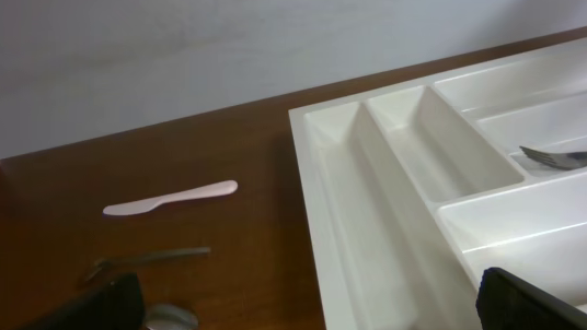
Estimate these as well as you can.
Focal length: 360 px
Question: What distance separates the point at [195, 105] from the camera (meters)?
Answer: 0.616 m.

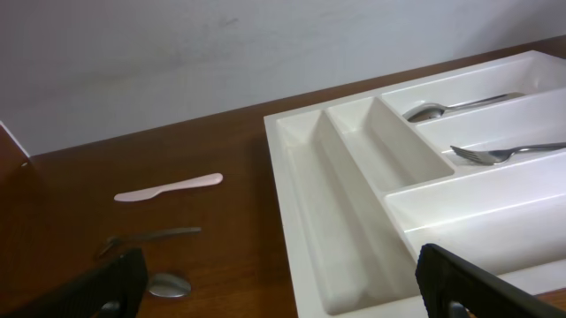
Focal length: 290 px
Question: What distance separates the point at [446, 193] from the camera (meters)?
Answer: 0.270 m.

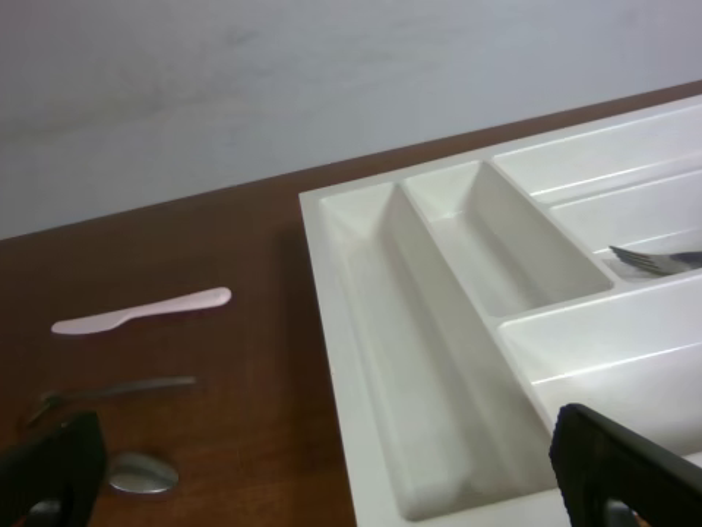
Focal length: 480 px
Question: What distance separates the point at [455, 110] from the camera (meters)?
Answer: 0.593 m.

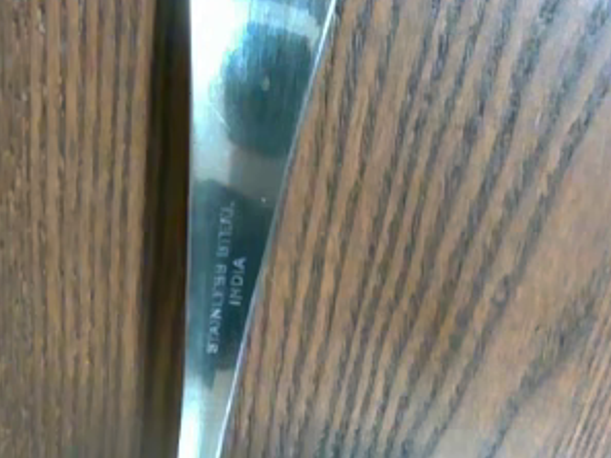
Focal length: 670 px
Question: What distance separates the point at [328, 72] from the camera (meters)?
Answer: 0.092 m.

